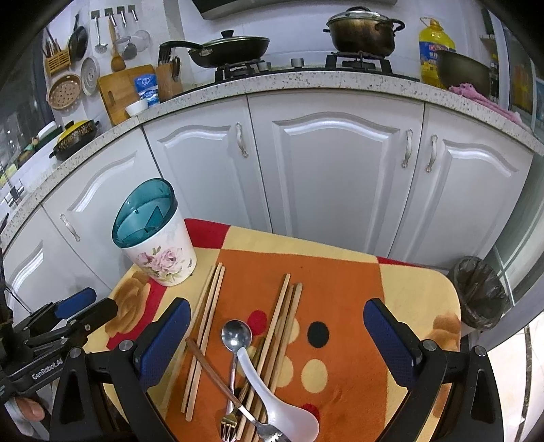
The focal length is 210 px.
hey which is further back, pixel 151,392 or pixel 129,222 It would be pixel 129,222.
how far away is pixel 290,252 from the camera in this shot Looks like 0.334 m.
the depth at pixel 211,92? Maybe 0.428 m.
How far away from the viewer does pixel 273,98 sit? I'd estimate 0.428 m.
Is the distance from the camera to pixel 432,124 greater than the distance to pixel 416,169? Answer yes or no. no
Could you work out the distance between pixel 432,124 and pixel 129,222? About 0.665 m.
Tell me the distance between pixel 416,169 and pixel 151,392. 0.704 m or so.
